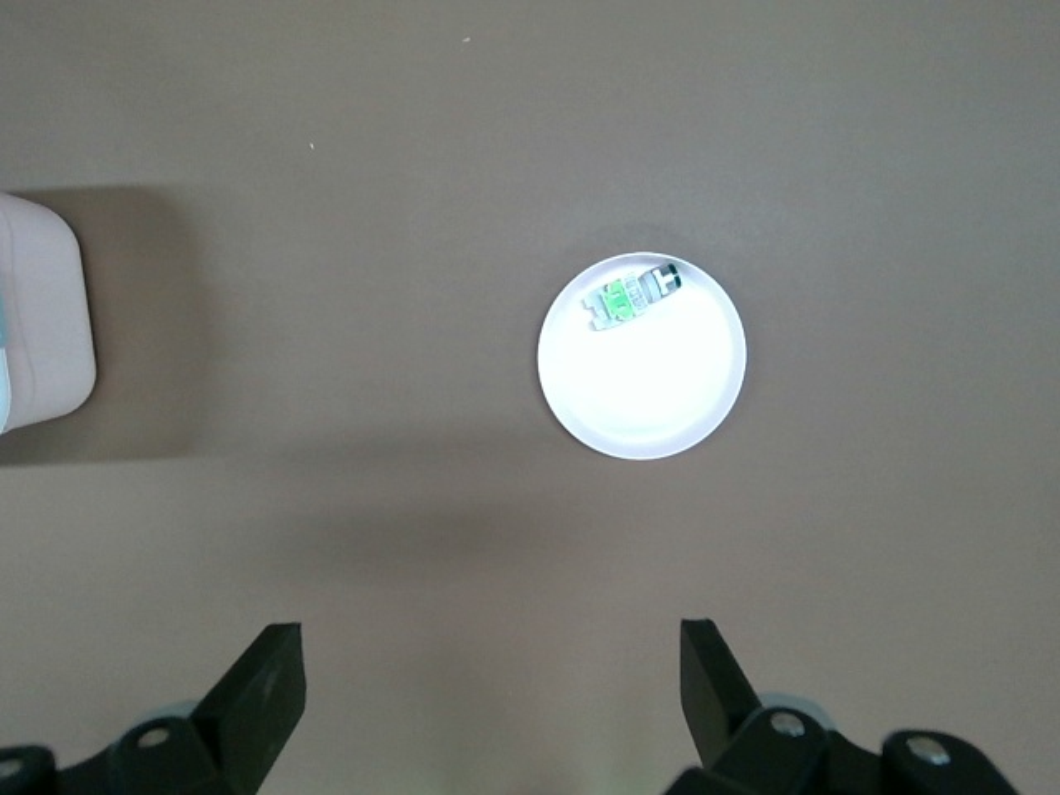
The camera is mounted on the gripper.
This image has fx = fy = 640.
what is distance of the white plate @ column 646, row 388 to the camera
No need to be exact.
59 centimetres
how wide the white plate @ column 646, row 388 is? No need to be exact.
18 centimetres
